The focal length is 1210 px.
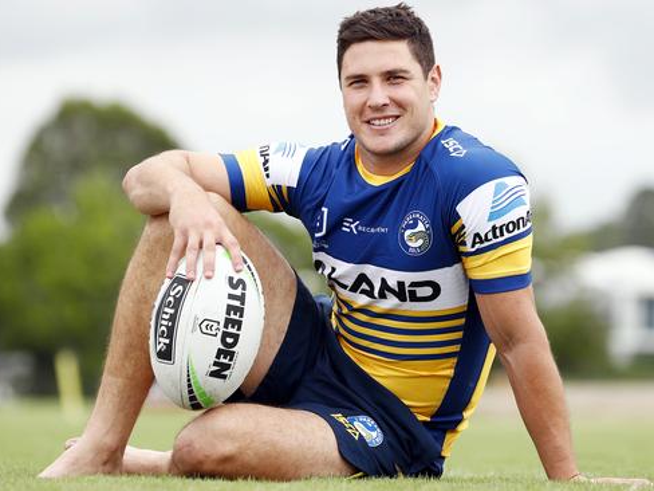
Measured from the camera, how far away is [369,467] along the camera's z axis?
459 cm

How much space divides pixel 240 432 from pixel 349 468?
18.9 inches

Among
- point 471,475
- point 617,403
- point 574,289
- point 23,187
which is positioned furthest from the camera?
point 23,187

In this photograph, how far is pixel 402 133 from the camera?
4.71 metres

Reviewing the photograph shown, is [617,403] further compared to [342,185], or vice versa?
[617,403]

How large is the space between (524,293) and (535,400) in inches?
15.7

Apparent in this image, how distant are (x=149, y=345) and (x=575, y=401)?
84.4 feet

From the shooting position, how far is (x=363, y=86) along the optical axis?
478cm

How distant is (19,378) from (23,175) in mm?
13593

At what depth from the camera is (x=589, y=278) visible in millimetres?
57615

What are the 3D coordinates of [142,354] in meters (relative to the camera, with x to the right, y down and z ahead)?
(-0.72, 0.42, 4.71)

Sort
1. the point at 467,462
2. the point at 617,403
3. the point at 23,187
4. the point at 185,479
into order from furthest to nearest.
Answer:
1. the point at 23,187
2. the point at 617,403
3. the point at 467,462
4. the point at 185,479

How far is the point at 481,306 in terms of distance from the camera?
14.9ft

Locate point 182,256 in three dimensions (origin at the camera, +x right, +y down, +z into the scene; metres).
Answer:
(-0.54, 0.04, 4.57)

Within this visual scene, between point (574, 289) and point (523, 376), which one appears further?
point (574, 289)

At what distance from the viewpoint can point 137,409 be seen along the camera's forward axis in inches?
188

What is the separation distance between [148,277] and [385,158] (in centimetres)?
104

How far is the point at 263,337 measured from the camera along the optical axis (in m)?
4.78

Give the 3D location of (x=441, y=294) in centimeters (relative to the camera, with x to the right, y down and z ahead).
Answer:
(45, 19, 473)

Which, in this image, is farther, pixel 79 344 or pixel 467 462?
pixel 79 344

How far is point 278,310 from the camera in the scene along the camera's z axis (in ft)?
15.9

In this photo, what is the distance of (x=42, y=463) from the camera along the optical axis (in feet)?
20.3

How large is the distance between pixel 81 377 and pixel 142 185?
35713 millimetres
